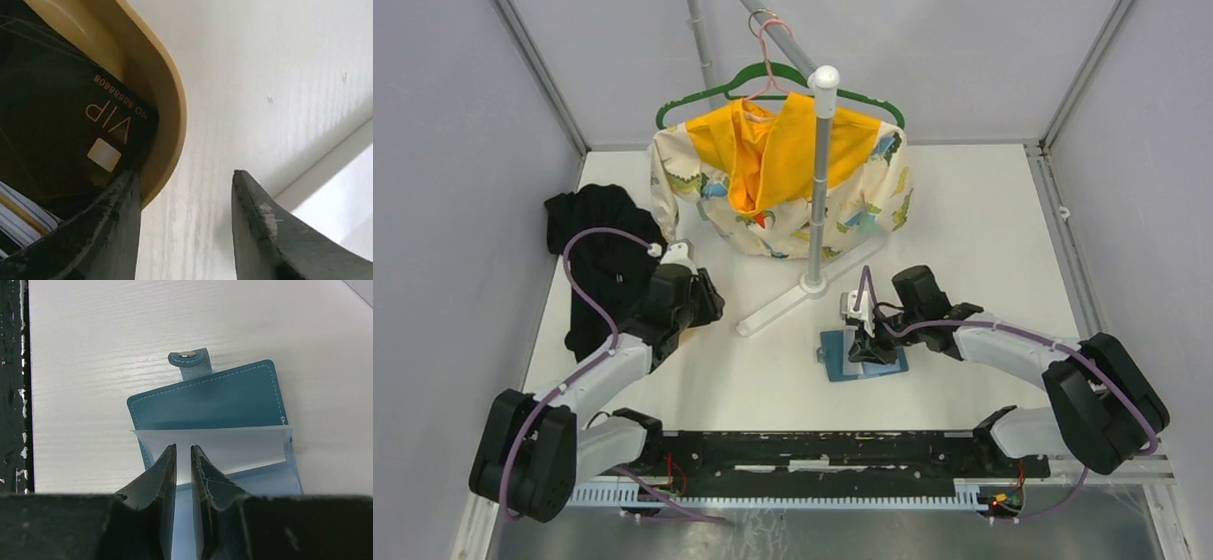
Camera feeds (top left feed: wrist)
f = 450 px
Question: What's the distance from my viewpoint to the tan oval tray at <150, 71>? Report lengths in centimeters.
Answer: 16.2 cm

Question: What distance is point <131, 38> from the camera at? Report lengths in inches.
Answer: 6.2 in

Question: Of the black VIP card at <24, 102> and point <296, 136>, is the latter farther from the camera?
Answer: Yes

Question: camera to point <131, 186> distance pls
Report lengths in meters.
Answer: 0.128 m

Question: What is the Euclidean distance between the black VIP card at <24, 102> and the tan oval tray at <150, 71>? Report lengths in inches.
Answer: 1.7 in

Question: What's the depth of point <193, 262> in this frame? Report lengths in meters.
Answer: 0.205 m

